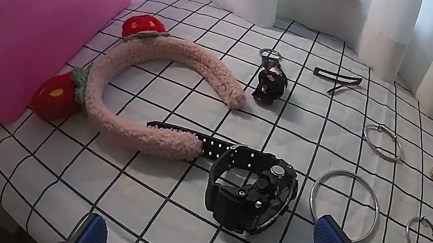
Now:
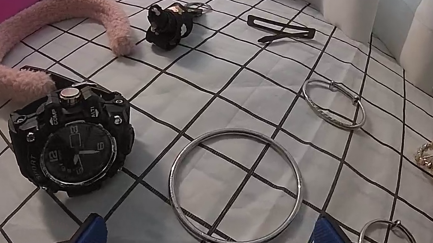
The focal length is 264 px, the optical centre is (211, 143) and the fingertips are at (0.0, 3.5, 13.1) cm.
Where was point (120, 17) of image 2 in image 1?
[227, 73]
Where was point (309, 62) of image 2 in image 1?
[362, 108]
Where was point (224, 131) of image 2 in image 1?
[330, 172]
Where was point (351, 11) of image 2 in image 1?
[385, 60]
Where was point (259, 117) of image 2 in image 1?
[346, 159]
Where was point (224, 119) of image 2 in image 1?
[327, 163]
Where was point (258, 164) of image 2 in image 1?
[352, 192]
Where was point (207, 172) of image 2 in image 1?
[328, 201]
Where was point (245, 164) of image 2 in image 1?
[346, 193]
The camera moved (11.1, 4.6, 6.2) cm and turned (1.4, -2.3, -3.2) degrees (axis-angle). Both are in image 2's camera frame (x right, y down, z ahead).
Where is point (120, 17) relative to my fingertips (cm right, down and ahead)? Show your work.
Same point in image 1: (227, 73)
Lens distortion: too large to triangulate
Depth by eye: about 20.3 cm
Right of the camera: about -8.0 cm
Down from the camera: about -11.1 cm
From the fingertips = (right, down, depth) - fingertips = (-8.0, -11.1, 20.3) - (0.0, 3.5, 13.1) = (-8.0, -14.6, 7.2) cm
Between the fingers? no
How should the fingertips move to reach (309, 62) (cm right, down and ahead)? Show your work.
Same point in image 1: (362, 108)
Lens distortion: too large to triangulate
Depth by eye: about 21.3 cm
Right of the camera: about 8.7 cm
Down from the camera: about -7.1 cm
From the fingertips = (right, down, depth) - fingertips = (8.7, -7.1, 21.3) - (0.0, 3.5, 13.1) = (8.7, -10.6, 8.2) cm
Between the fingers? no
